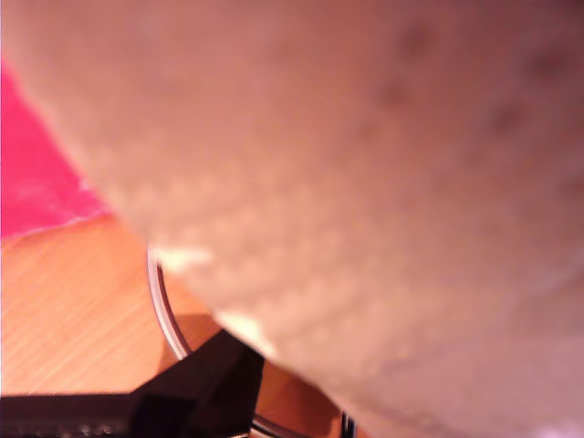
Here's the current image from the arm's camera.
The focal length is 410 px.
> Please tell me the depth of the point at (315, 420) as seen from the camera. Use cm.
Approximately 13.0 cm.
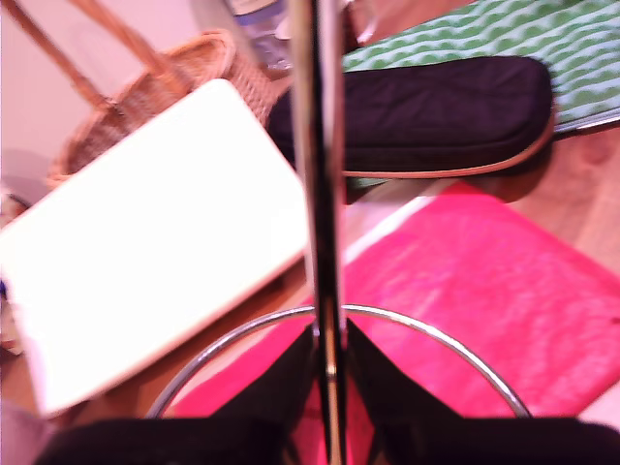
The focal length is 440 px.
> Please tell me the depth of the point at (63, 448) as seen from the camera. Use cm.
Approximately 5.5 cm.
